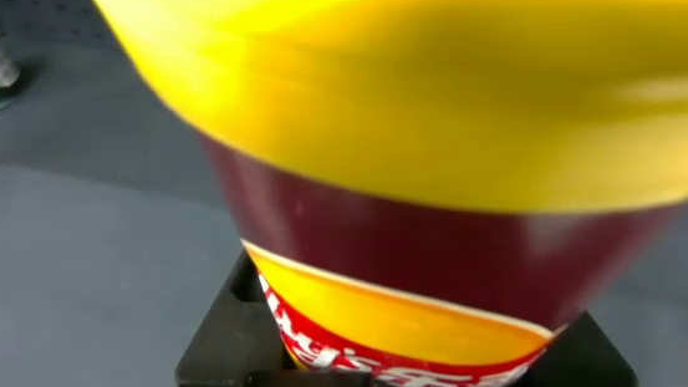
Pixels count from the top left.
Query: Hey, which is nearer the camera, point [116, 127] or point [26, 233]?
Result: point [26, 233]
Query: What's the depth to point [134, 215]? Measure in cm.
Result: 27.2 cm
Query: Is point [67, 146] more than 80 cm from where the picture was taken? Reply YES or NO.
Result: NO
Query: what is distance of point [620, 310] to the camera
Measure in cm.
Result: 24.7 cm
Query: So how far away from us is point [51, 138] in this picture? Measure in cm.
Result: 31.8 cm
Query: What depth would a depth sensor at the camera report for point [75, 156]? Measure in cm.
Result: 30.7 cm
